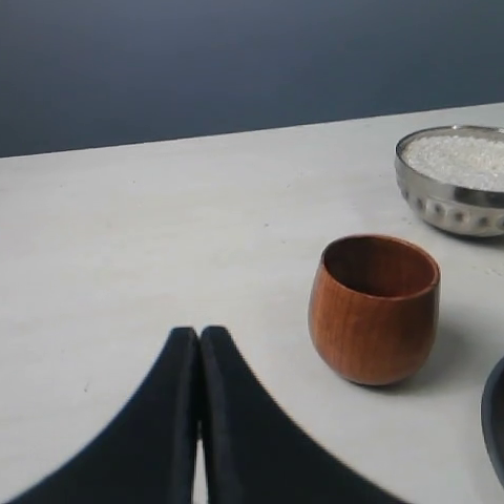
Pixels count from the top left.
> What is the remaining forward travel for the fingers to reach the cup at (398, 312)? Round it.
about 15 centimeters
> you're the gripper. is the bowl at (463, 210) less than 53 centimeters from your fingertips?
yep
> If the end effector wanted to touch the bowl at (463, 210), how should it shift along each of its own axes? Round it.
right 21 centimeters, down 6 centimeters and forward 29 centimeters
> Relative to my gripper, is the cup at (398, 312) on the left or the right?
right
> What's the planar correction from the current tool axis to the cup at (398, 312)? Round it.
right 11 centimeters and down 7 centimeters
